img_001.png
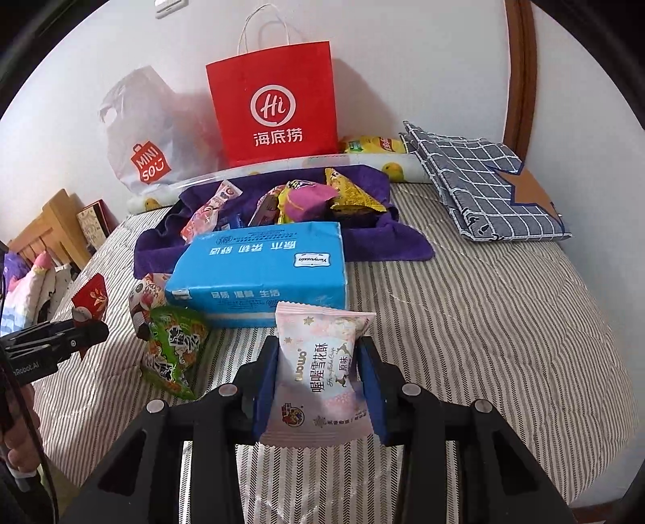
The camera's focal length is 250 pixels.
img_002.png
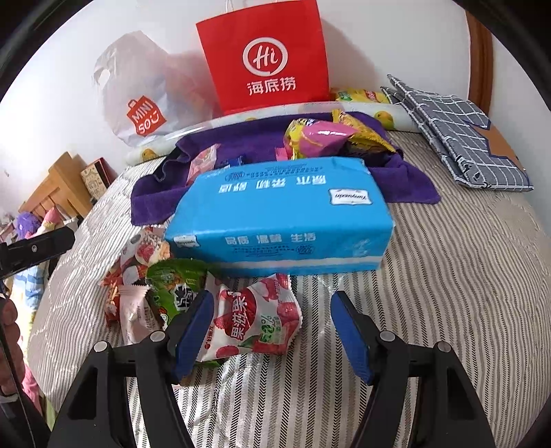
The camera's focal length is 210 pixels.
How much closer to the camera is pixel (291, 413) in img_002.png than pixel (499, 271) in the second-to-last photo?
0.146 m.
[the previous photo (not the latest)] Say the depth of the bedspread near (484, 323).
0.200 m.
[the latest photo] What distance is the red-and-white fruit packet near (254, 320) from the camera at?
0.121 m.
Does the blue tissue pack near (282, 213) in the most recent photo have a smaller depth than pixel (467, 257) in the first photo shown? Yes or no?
Yes.
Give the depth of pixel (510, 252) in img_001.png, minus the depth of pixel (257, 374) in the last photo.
0.148 m.
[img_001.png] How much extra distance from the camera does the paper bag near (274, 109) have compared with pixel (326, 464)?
0.235 m.
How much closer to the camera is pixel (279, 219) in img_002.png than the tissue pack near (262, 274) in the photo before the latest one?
0.058 m.
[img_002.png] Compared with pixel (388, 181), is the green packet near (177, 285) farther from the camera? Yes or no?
No.
